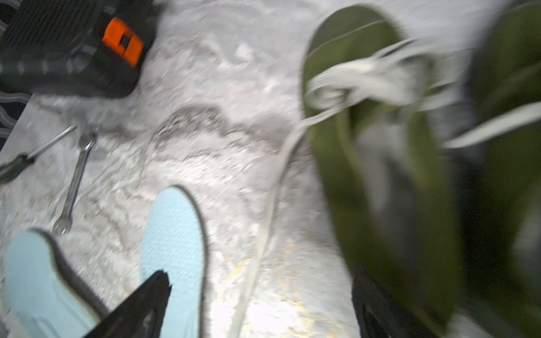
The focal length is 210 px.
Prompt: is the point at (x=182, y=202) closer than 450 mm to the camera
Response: Yep

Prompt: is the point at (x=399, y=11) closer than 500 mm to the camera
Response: Yep

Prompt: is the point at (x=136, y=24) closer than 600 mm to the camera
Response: Yep

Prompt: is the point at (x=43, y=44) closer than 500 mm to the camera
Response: Yep

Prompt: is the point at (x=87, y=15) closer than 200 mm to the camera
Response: Nope

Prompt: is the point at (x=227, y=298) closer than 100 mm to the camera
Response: Nope

